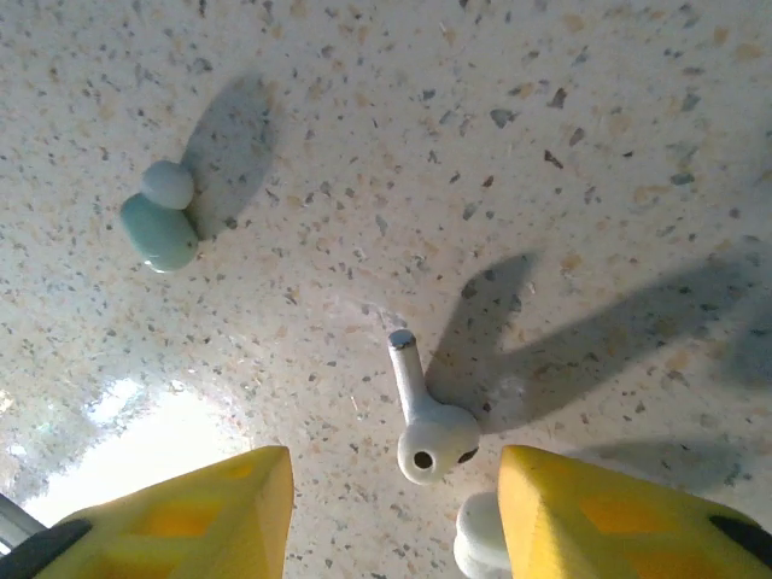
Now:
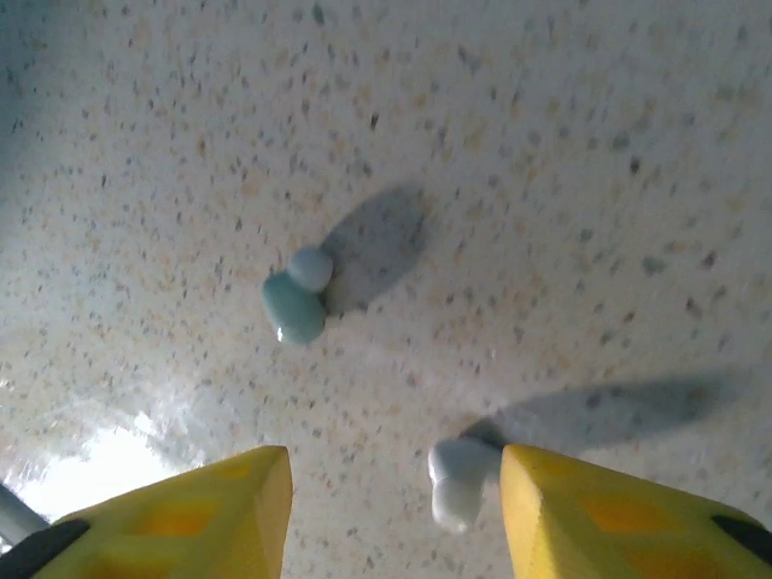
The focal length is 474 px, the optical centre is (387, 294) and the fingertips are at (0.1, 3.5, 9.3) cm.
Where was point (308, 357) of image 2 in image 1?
[193, 289]
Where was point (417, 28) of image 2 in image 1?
out of view
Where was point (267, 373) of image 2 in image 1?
[161, 313]
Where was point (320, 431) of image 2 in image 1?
[219, 368]
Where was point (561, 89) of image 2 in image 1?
out of view
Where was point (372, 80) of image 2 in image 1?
out of view
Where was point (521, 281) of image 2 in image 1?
[374, 163]
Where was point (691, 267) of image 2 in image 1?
[544, 109]
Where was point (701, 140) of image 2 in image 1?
out of view
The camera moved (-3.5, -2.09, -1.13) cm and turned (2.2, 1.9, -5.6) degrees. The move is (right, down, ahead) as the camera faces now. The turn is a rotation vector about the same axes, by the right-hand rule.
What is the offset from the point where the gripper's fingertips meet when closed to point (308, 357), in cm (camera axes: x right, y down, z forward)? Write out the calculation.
In image 1: (193, 289)
Lens distortion: small
Without the rotation = (193, 289) rotated by (-2.2, -1.9, 5.6) degrees = (175, 287)
Disparity in x = 175 - 308 = -133 px
Pixels from centre = 175 - 387 = -212 px
Depth = (focal length · move right - pixels from centre · move ahead) / disparity = (474 · (-3.5) - (-212) · (-1.13)) / (-133) = (-1659 - 239.56) / (-133) = -1898.56 / (-133) = 14.3 cm
Right of the camera = (x - centre x) · depth / focal length = (308 - 387) · 14.3 / 474 = -2.4 cm
Down from the camera = (y - centre y) · depth / focal length = (357 - 294) · 14.3 / 474 = 1.9 cm
From the fingertips = (right, down, depth) - fingertips = (-2.4, 1.9, 14.3) - (0.1, 3.5, 9.3) = (-2.5, -1.6, 5.0) cm
If I closed now, would that point be between the fingertips? no
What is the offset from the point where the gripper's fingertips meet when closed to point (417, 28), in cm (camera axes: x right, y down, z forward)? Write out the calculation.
In image 1: out of view, so can't triangulate
Depth ≈ 10.6 cm
Right of the camera = (x - centre x) · depth / focal length = (417 - 387) · 10.6 / 474 = 0.7 cm
Down from the camera = (y - centre y) · depth / focal length = (28 - 294) · 10.6 / 474 = -5.9 cm
From the fingertips = (right, down, depth) - fingertips = (0.7, -5.9, 10.6) - (0.1, 3.5, 9.3) = (0.6, -9.4, 1.3) cm
If I closed now, would that point be between the fingertips? no
